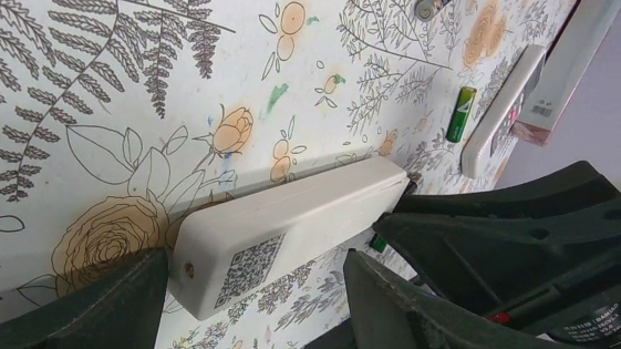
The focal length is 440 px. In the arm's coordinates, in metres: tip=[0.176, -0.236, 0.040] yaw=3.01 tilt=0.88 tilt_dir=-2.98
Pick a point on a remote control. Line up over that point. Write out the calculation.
Remote control: pixel (289, 247)
Going straight down, the gripper lands at: (250, 256)
Gap right in the picture ≈ 0.023 m
Gap up in the picture ≈ -0.011 m (measured in the arm's xy plane; from this camera angle, the point appears above the landing spot)
Picture right, in the arm's axes = (cos(yaw), sin(yaw)) = (cos(3.01), sin(3.01)) = (-0.991, 0.131)
Picture up, in the arm's axes = (-sin(yaw), cos(yaw)) = (-0.131, -0.991)
Move = gap right · picture right + gap up · picture up = 0.023 · (-0.991, 0.131) + (-0.011) · (-0.131, -0.991) = (-0.021, 0.014) m
Target = tip + move = (0.176, -0.236) + (-0.021, 0.014) = (0.155, -0.222) m
Distance to move = √((-0.021)² + 0.014²) = 0.025 m
Already lined up (within 0.02 m)? 0.025 ≥ 0.02, so no
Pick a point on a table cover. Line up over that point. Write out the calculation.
Table cover: pixel (79, 70)
Going straight down, the gripper lands at: (250, 256)
Gap right in the picture ≈ -0.032 m
Gap up in the picture ≈ 0.069 m
Picture right, in the arm's axes = (cos(yaw), sin(yaw)) = (cos(3.01), sin(3.01)) = (-0.991, 0.131)
Picture up, in the arm's axes = (-sin(yaw), cos(yaw)) = (-0.131, -0.991)
Move = gap right · picture right + gap up · picture up = -0.032 · (-0.991, 0.131) + 0.069 · (-0.131, -0.991) = (0.023, -0.073) m
Target = tip + move = (0.176, -0.236) + (0.023, -0.073) = (0.199, -0.309) m
Distance to move = √(0.023² + (-0.073)²) = 0.077 m
Already lined up (within 0.02 m)? 0.077 ≥ 0.02, so no
